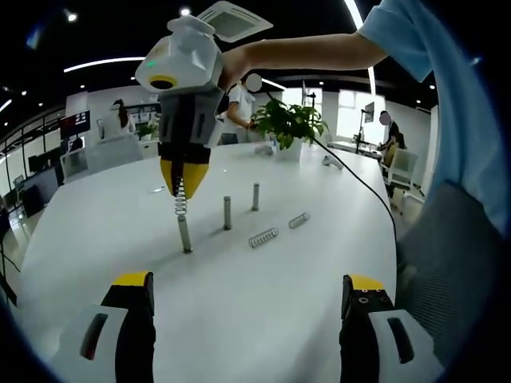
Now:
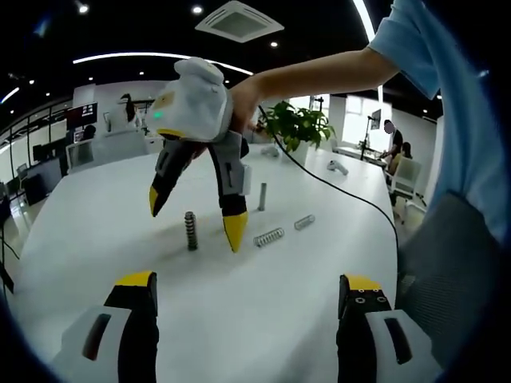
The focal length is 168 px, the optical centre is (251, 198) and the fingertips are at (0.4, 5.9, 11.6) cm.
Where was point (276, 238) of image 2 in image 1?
[270, 238]
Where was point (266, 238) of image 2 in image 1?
[260, 238]
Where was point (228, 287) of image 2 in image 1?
[224, 289]
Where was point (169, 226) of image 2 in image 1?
[164, 230]
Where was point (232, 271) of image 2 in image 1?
[229, 273]
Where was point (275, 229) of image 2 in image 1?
[270, 229]
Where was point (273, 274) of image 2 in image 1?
[268, 275]
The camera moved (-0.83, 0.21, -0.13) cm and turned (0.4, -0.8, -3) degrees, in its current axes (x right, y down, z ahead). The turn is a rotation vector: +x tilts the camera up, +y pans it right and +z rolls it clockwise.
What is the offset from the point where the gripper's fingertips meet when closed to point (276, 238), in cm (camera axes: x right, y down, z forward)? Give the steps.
Match in image 1: (270, 238)
Lens distortion: small
Corrected for the turn = (270, 238) rotated by (-0.4, 0.8, 3) degrees = (270, 240)
Shift in x = 270 - 276 = -6 px, too small to triangulate
Estimated depth ≈ 27.1 cm
Right of the camera ≈ 4.2 cm
Down from the camera ≈ 6.8 cm
From the fingertips = (right, down, depth) - fingertips = (4.2, 6.8, 27.1) - (0.4, 5.9, 11.6) = (3.8, 0.9, 15.5) cm
Is that point where the fingertips would close? no
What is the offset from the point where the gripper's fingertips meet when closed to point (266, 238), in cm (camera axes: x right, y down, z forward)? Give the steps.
Match in image 1: (260, 238)
Lens distortion: small
Corrected for the turn = (260, 238) rotated by (-0.4, 0.8, 3) degrees = (260, 240)
Shift in x = 260 - 266 = -6 px, too small to triangulate
Estimated depth ≈ 25.7 cm
Right of the camera ≈ 2.3 cm
Down from the camera ≈ 6.3 cm
From the fingertips = (right, down, depth) - fingertips = (2.3, 6.3, 25.7) - (0.4, 5.9, 11.6) = (1.9, 0.4, 14.1) cm
Is that point where the fingertips would close? no
